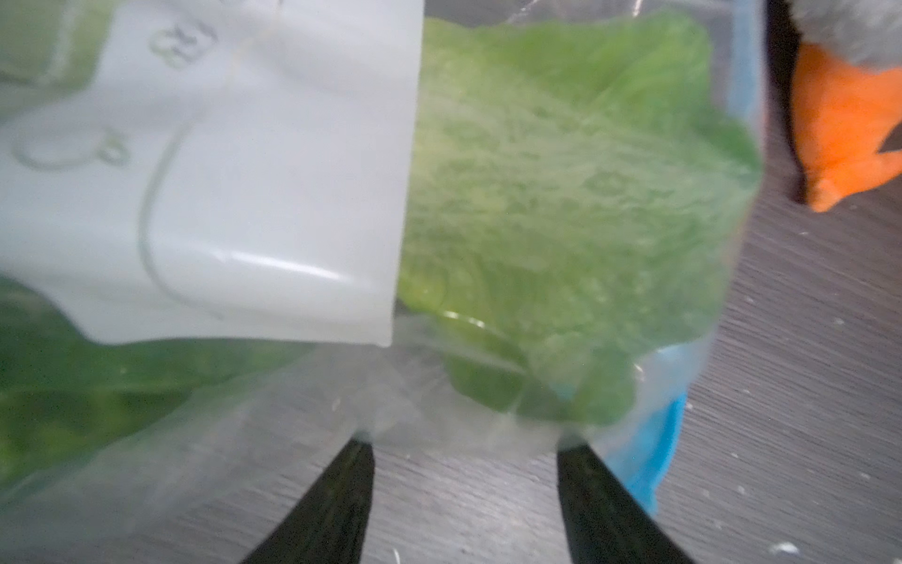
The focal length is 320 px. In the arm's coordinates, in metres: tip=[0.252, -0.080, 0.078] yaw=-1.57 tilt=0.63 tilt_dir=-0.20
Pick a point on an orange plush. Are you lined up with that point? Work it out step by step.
Orange plush: at (831, 136)
Going straight down, the gripper lands at: (441, 398)
Offset right in the picture ≈ 0.209 m
Offset up in the picture ≈ 0.127 m
Picture right, in the arm's axes = (cos(yaw), sin(yaw)) = (cos(-1.57), sin(-1.57)) = (0.001, -1.000)
Picture up, in the arm's axes = (-sin(yaw), cos(yaw)) = (1.000, 0.001)
Move = offset right · picture right + offset up · picture up = 0.209 · (0.001, -1.000) + 0.127 · (1.000, 0.001) = (0.127, -0.209) m
Target = tip + move = (0.252, -0.080) + (0.127, -0.209) = (0.379, -0.289) m
Length of the move = √(0.127² + (-0.209)²) = 0.245 m
Lined up (within 0.02 m)? 0.245 ≥ 0.02, so no
